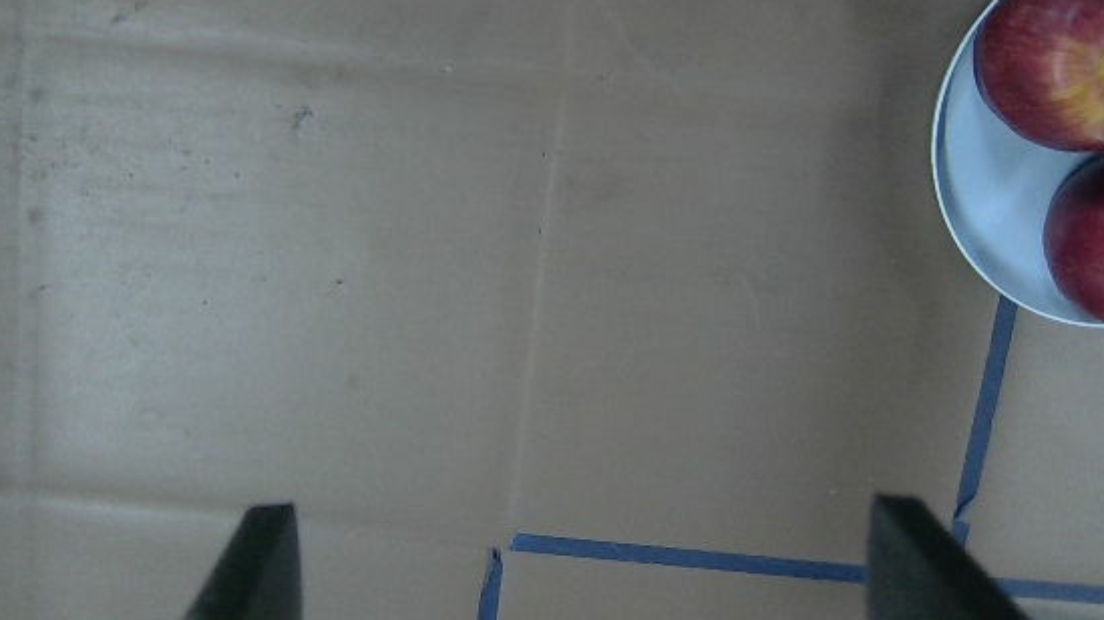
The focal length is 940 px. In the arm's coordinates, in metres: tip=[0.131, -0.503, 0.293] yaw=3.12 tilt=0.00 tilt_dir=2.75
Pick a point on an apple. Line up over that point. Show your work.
Apple: at (1060, 49)
Going straight down, the gripper lands at: (533, 236)
Error right in the image: about 0.211 m
Error up in the image: about 0.084 m
Image right, in the arm's axes = (cos(yaw), sin(yaw)) = (cos(3.12), sin(3.12)) = (-1.000, 0.022)
Image up, in the arm's axes = (-sin(yaw), cos(yaw)) = (-0.022, -1.000)
Move = error right * image right + error up * image up = 0.211 * (-1.000, 0.022) + 0.084 * (-0.022, -1.000) = (-0.213, -0.079) m
New position = tip + move = (0.131, -0.503) + (-0.213, -0.079) = (-0.082, -0.582) m
Length of the move = sqrt((-0.213)^2 + (-0.079)^2) = 0.227 m
Lined up before moving (within 0.02 m)? 0.227 >= 0.02, so no
